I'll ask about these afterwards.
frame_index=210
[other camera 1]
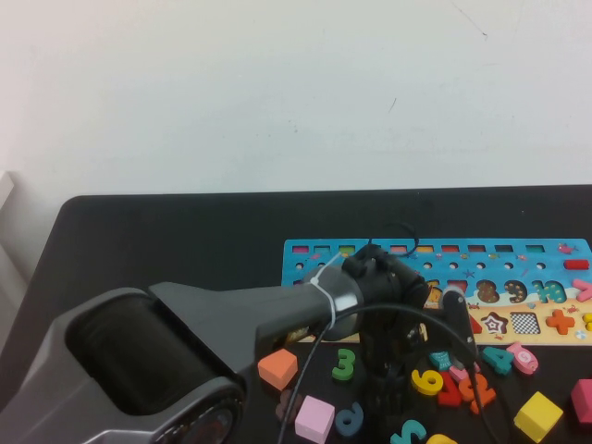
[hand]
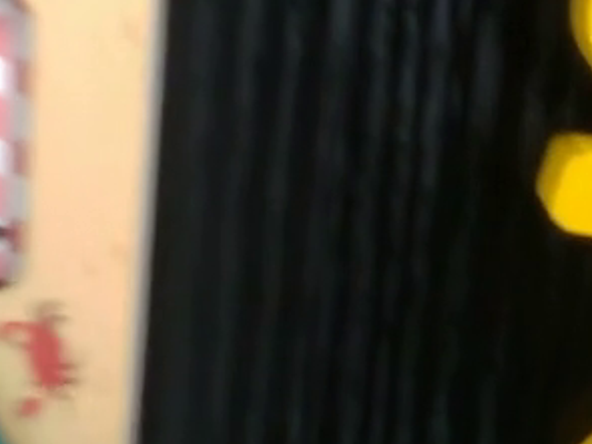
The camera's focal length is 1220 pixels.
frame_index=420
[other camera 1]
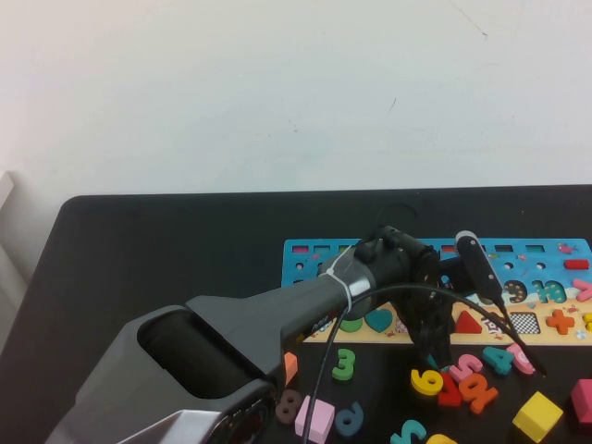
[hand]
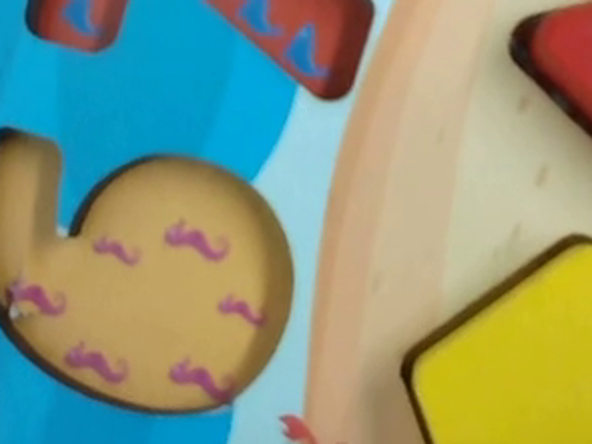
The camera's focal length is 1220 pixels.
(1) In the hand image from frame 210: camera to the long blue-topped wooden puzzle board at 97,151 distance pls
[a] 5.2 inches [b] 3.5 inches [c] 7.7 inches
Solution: [a] 5.2 inches
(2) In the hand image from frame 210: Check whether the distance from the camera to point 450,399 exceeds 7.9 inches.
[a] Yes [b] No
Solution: [b] No
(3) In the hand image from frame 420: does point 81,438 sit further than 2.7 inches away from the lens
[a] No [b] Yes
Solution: [b] Yes
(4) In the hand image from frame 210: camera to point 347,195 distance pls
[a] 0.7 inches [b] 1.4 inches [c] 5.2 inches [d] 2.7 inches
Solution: [c] 5.2 inches
